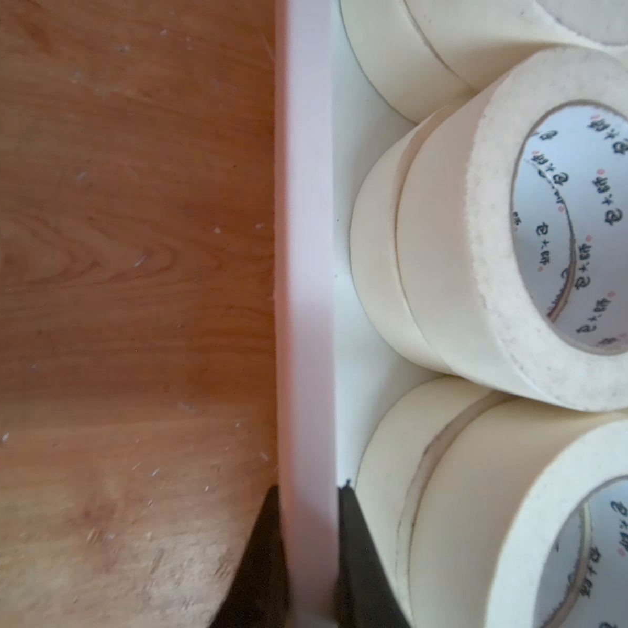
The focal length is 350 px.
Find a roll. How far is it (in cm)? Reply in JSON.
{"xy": [548, 214], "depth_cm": 14.6}
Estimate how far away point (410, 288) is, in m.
0.12
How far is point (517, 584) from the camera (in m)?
0.09
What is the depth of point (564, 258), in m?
0.14
